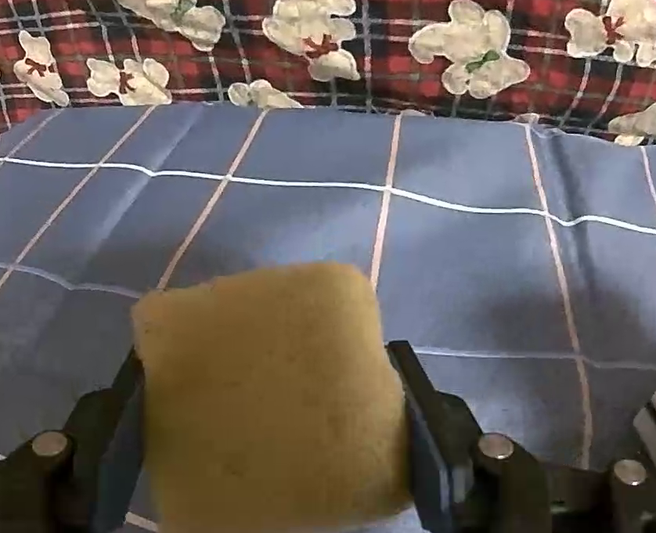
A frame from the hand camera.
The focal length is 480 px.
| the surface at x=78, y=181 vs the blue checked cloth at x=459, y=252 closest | The blue checked cloth at x=459, y=252. |
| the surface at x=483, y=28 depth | 0.249 metres. |
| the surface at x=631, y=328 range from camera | 0.192 metres. |
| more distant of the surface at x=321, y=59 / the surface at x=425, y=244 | The surface at x=321, y=59. |
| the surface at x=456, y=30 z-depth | 0.253 metres. |
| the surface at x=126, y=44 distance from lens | 0.303 metres. |
